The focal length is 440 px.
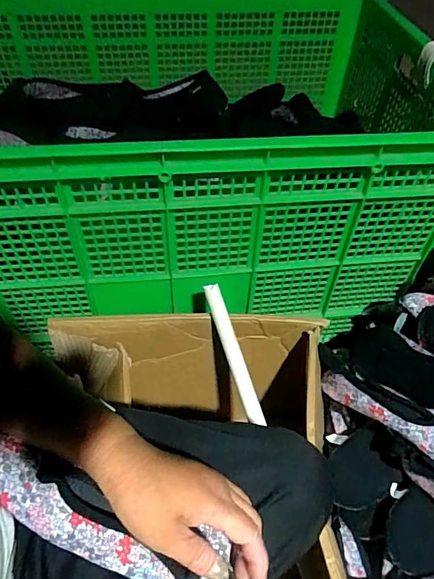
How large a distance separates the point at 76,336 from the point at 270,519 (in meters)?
0.428

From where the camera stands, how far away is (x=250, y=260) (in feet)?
2.460

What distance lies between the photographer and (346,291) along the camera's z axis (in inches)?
33.46

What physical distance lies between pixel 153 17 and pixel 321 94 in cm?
48.8

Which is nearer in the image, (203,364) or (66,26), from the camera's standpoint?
(203,364)

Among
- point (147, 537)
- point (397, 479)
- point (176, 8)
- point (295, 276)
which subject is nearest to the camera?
point (147, 537)

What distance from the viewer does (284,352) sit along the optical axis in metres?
0.739

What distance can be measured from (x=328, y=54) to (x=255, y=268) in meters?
0.707

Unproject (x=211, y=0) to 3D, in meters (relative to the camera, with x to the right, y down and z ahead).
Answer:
(-0.012, -0.622, 1.005)

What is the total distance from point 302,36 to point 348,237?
24.44 inches

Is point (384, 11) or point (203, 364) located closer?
point (203, 364)

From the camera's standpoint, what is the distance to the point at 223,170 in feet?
2.014

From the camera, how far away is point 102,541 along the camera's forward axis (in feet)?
1.159

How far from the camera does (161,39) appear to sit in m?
1.057

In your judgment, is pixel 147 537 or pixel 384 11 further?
pixel 384 11

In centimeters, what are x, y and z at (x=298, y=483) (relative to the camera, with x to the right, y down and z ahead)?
(7.6, 18.1, 39.6)

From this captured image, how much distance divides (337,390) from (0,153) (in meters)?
0.553

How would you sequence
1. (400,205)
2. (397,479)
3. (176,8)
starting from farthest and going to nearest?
(176,8)
(400,205)
(397,479)

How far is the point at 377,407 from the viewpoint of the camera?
0.595 meters

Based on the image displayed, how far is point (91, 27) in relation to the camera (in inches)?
39.93

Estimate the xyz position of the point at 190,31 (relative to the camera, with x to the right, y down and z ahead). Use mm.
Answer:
(-59, -578, 1040)

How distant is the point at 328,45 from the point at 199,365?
876 mm

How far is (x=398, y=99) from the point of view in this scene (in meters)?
0.948
